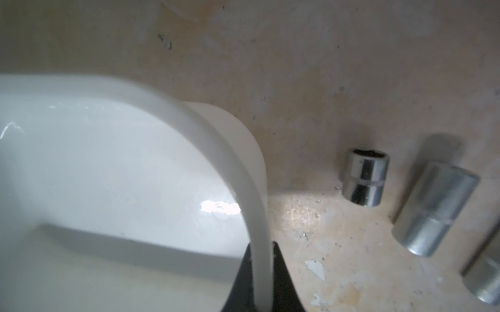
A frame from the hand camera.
Lengthwise, the knurled chrome socket located at <445, 185> comes in at around 4.6 cm.
